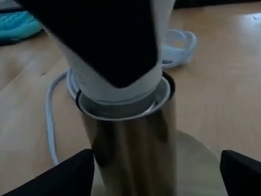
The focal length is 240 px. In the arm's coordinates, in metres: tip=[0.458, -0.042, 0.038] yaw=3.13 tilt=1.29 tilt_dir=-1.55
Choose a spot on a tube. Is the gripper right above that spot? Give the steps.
Tube: at (132, 154)
Spot straight below the gripper: (157, 159)
Offset right in the image ≈ -0.010 m
Offset up in the image ≈ -0.010 m (as if seen from straight overhead; perspective puts the point's pixel above the landing spot)
Image right, in the arm's axes = (cos(yaw), sin(yaw)) = (cos(3.13), sin(3.13)) = (-1.000, 0.012)
Image up, in the arm's axes = (-sin(yaw), cos(yaw)) = (-0.012, -1.000)
Move = offset right · image right + offset up · image up = -0.010 · (-1.000, 0.012) + (-0.010) · (-0.012, -1.000) = (0.010, 0.010) m
Goal = tip + move = (0.458, -0.042) + (0.010, 0.010) = (0.468, -0.032) m
Length of the move = √(0.010² + 0.010²) = 0.014 m
Lined up (within 0.02 m)? 0.014 < 0.02, so yes
